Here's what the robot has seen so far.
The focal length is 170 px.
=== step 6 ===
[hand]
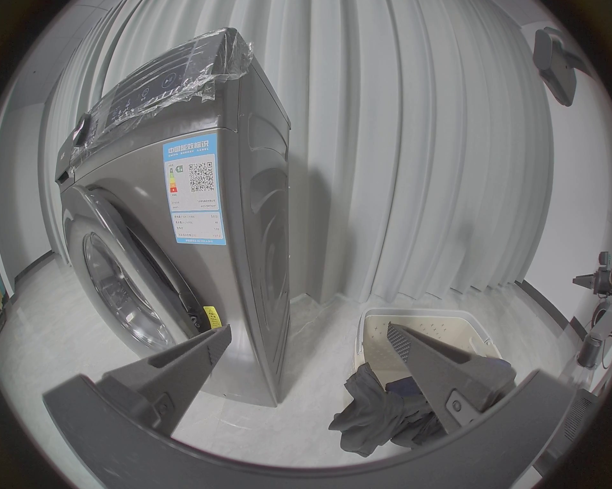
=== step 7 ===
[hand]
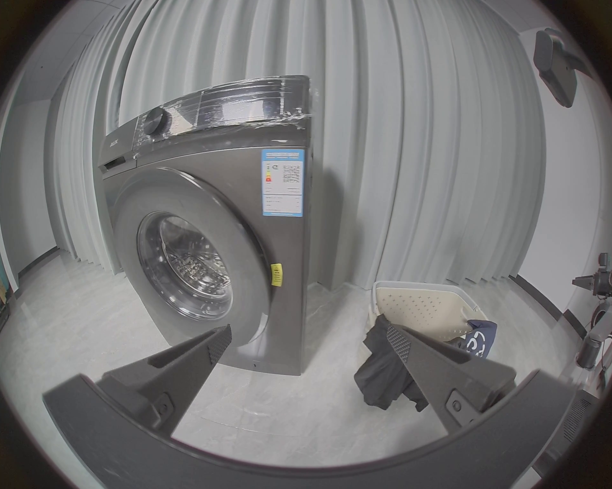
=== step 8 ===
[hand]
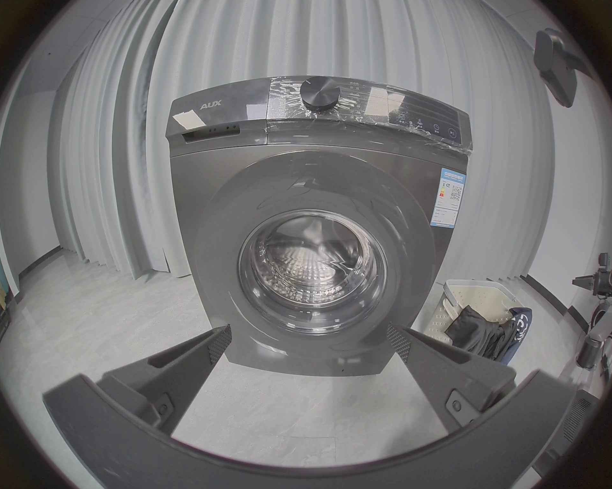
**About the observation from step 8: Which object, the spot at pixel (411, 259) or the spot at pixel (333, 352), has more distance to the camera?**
the spot at pixel (333, 352)

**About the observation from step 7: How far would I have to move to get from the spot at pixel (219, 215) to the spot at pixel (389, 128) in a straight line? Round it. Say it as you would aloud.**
thirty-three inches

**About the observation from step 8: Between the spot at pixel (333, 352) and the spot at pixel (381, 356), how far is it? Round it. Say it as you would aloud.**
eight inches

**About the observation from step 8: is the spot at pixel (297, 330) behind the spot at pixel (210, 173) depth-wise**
yes

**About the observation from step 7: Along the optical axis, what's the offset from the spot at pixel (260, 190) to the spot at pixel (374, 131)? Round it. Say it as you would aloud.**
seventeen inches

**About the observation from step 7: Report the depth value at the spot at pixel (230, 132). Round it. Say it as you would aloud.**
nine inches

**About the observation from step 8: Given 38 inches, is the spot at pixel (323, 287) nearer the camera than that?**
yes

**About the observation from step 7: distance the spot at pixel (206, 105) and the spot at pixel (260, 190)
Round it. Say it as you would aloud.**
seven inches

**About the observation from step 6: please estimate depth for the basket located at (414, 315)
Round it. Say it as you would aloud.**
sixteen inches

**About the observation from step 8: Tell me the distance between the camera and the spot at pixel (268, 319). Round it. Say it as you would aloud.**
fifteen inches

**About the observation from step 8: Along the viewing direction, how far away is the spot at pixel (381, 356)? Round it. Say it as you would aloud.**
seventeen inches

